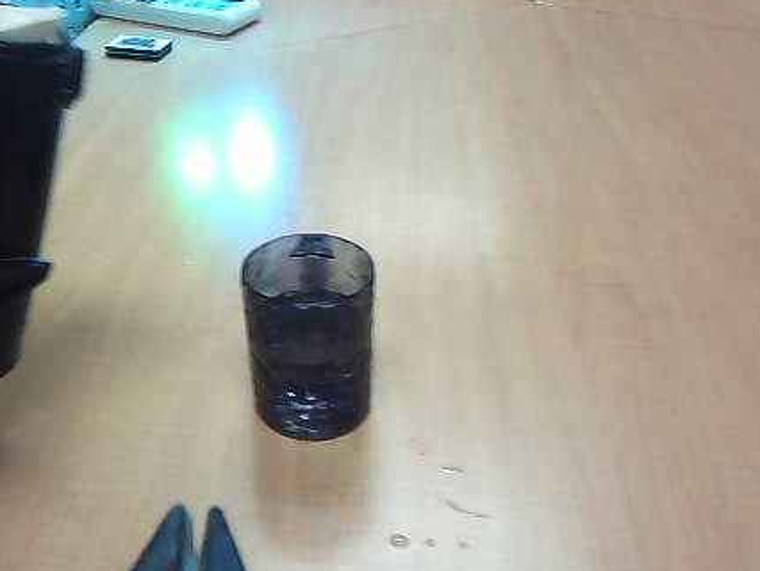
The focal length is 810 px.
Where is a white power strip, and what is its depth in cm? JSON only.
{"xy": [177, 6], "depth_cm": 124.5}
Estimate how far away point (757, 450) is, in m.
0.45
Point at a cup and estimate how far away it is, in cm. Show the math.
Pixel: (307, 336)
Opposite edges: (308, 234), (308, 441)
Apparent size = 441 - 234 = 207 px
True size: about 12.2 cm
Distance = focal length * true size / apparent size = 810 * 12.2 / 207 = 47.7 cm
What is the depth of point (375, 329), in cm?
56.7
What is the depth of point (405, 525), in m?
0.42
